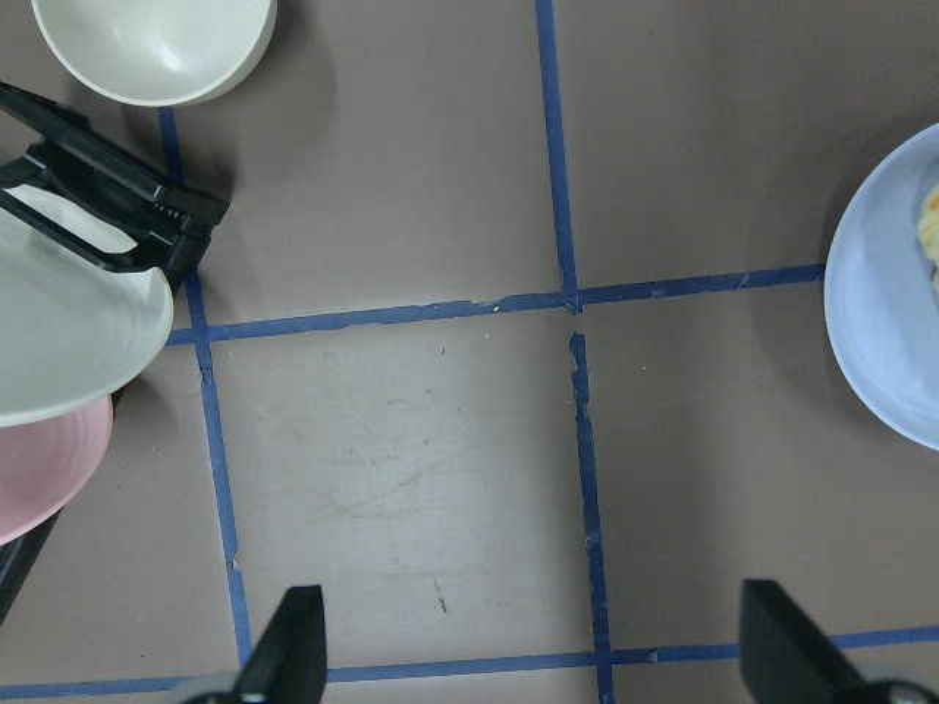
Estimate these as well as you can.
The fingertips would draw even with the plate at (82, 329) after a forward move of 22.5 centimeters.
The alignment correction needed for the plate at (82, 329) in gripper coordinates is 23.3 centimeters to the left and 4.6 centimeters up.
